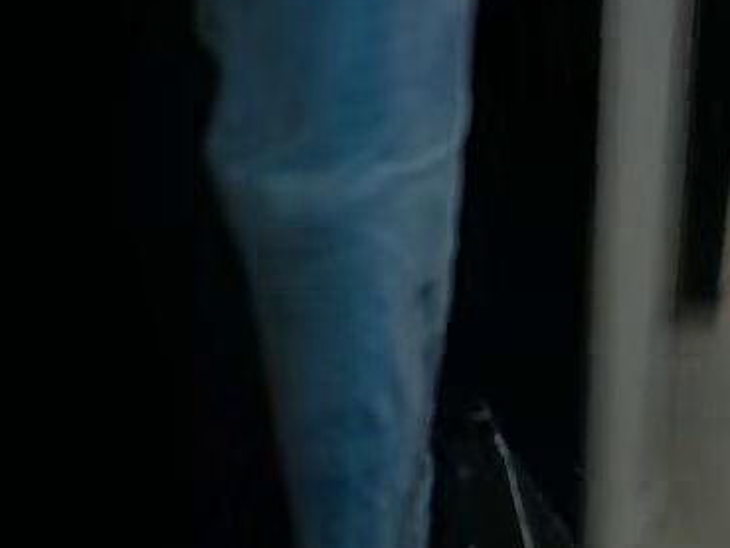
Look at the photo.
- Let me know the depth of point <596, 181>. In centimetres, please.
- The depth of point <596, 181> is 69.1 cm.
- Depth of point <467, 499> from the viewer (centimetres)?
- The distance between the lens and point <467, 499> is 6.8 cm.
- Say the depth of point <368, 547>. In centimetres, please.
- Looking through the camera, point <368, 547> is about 6.2 cm away.
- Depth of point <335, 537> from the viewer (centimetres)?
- The depth of point <335, 537> is 6.3 cm.
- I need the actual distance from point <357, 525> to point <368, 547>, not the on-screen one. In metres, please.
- Point <357, 525> and point <368, 547> sit about 0.002 m from each other.
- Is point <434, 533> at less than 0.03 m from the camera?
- no
